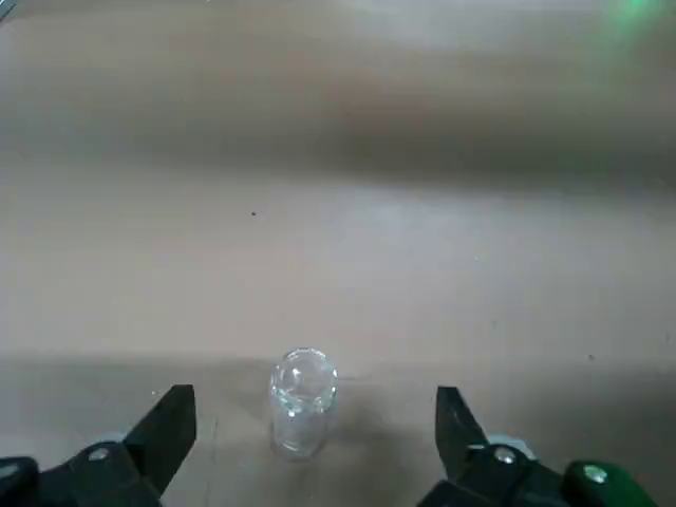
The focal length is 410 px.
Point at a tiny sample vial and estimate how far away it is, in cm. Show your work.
Location: (303, 380)
Opposite edges: (270, 403), (332, 403)
Apparent size = 332 - 270 = 62 px
Physical size: about 2.7 cm
Distance = focal length * physical size / apparent size = 410 * 2.7 / 62 = 17.9 cm
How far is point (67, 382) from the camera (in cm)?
20.8
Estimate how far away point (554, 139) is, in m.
0.363
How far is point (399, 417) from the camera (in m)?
0.215
